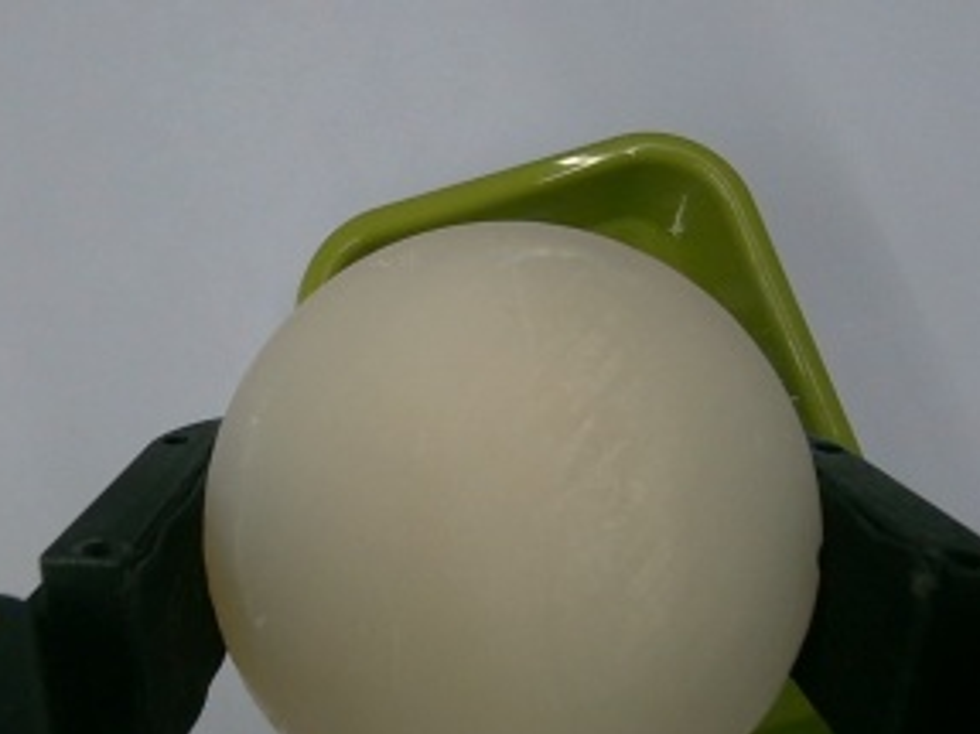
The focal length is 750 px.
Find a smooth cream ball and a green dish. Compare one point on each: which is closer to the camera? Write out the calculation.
Smooth cream ball: at (513, 496), depth ~ 6.8 cm
Green dish: at (643, 189), depth ~ 15.4 cm
Compare the depths: 6.8 < 15.4
Closer to the camera: smooth cream ball
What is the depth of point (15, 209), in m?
0.193
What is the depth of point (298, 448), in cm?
7.2
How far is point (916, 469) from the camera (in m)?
0.168
